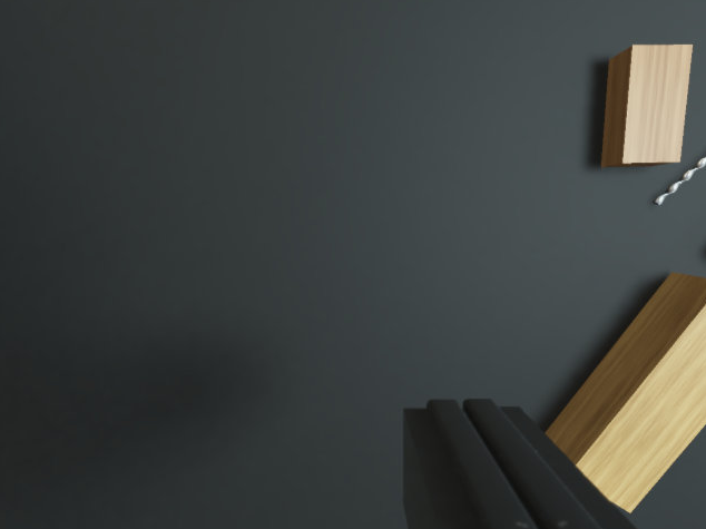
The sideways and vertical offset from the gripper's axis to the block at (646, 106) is 9.5 centimetres right and 9.9 centimetres up.
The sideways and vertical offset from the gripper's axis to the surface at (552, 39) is 6.2 centimetres right and 12.9 centimetres up.
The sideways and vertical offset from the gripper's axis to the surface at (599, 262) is 9.2 centimetres right and 3.5 centimetres up.
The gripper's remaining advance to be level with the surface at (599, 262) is 10.0 centimetres.
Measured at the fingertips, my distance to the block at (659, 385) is 13.1 centimetres.
